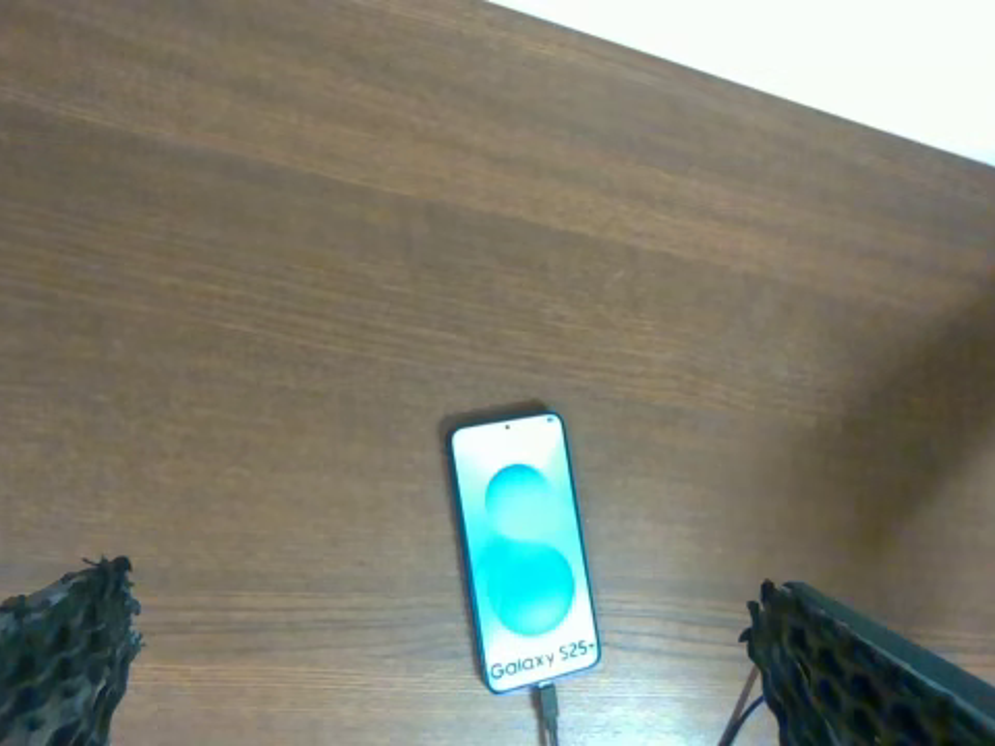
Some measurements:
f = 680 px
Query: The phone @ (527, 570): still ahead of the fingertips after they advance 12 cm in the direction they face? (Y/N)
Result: Y
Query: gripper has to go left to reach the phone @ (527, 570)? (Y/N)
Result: N
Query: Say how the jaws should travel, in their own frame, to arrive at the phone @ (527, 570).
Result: right: 4.2 cm / down: 21.2 cm / forward: 24.0 cm
